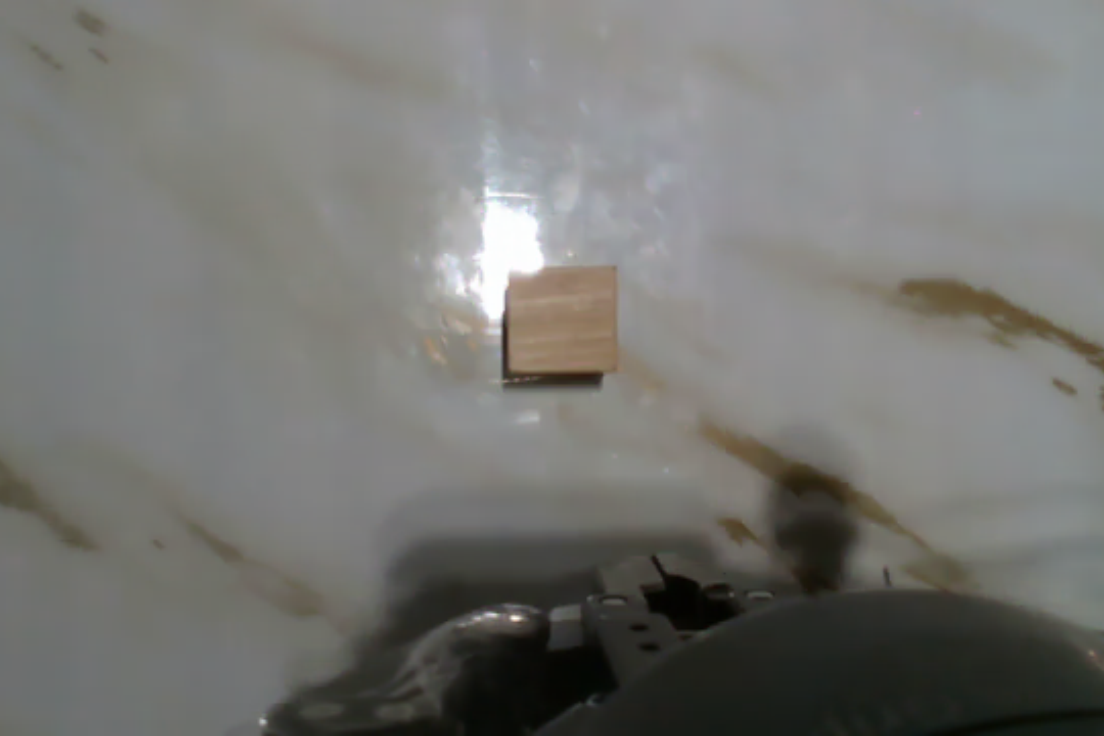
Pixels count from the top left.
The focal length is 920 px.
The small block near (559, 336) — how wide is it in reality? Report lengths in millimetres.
30mm
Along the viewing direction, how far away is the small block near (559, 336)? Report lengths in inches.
9.9in
